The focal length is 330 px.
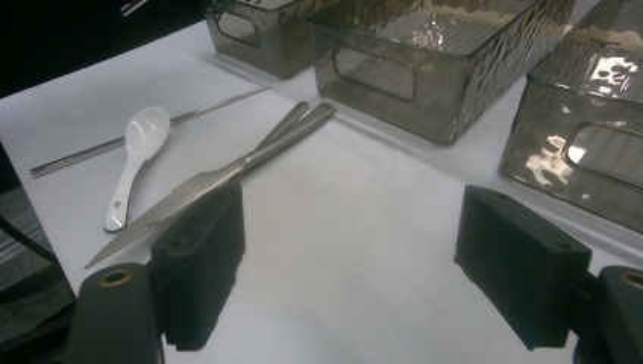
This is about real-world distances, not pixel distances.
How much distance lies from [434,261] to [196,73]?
359 mm

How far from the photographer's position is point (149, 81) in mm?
408

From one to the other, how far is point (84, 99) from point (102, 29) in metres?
0.412

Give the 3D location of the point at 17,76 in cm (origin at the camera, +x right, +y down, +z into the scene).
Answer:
(-62.5, -21.7, 67.5)

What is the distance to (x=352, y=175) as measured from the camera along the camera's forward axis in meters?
0.257

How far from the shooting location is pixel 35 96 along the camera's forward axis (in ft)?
1.346

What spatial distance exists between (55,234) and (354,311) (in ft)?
0.756

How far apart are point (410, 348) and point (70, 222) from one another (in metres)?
0.260

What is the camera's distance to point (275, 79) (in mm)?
377

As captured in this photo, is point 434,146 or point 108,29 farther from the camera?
point 108,29

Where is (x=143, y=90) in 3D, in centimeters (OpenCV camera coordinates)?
(-21.4, -11.1, 39.5)

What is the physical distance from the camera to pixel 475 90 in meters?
0.248

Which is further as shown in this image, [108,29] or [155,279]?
[108,29]

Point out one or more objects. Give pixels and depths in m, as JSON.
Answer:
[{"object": "knife", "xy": [197, 185], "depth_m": 0.244}]

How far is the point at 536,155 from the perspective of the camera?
0.688 ft

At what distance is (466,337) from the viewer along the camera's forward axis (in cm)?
16.7

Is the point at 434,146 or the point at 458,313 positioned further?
the point at 434,146

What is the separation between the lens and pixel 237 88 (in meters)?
0.372
